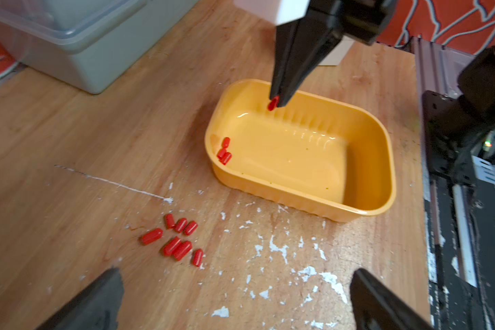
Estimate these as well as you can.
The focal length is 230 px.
Prompt: How far forward until the jaws are level with the yellow tray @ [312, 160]? Measure in centimetres. A rough figure will do.
Response: 26 cm ahead.

Prompt: Relative to the gripper, how far over to the left or right is the yellow tray? Measure in centimetres. A rough figure will do.
Response: Just about 13 cm right.

